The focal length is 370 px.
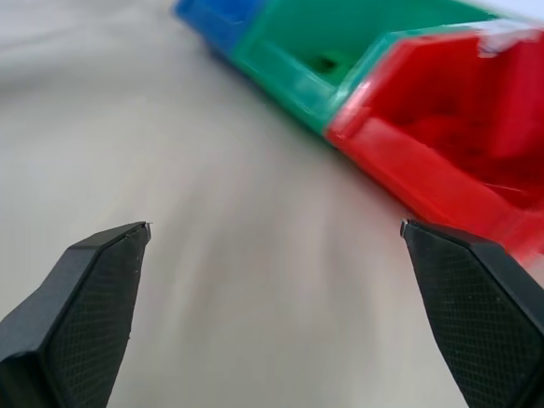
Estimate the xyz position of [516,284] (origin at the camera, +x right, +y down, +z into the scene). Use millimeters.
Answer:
(43, 14, 66)

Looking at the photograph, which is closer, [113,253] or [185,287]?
[113,253]

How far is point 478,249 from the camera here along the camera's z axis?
7.5 cm

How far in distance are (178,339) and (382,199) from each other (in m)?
0.139

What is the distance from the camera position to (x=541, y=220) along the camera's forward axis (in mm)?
156

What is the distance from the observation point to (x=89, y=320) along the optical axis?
65 mm

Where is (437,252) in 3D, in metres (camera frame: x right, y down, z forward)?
(0.038, 0.011, 0.086)

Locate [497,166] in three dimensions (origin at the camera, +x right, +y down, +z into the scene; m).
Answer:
(0.127, -0.021, 0.211)

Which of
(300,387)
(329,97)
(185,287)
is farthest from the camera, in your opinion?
(329,97)

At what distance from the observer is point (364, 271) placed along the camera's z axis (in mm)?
177

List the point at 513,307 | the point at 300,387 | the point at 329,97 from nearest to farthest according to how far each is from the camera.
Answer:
the point at 513,307 → the point at 300,387 → the point at 329,97

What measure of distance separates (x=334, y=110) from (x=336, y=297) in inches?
4.68

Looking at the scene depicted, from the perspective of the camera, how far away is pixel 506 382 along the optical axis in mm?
63

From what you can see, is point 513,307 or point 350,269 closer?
point 513,307

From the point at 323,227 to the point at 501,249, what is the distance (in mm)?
123

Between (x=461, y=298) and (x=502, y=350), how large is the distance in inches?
0.52

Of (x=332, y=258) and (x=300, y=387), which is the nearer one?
(x=300, y=387)

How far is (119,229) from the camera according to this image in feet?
0.294

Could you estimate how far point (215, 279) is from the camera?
16.7cm

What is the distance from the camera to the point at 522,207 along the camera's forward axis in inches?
6.62

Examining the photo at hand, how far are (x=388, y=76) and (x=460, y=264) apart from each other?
0.545ft

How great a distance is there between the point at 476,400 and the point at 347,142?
171mm

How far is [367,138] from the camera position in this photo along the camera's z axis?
0.218 meters
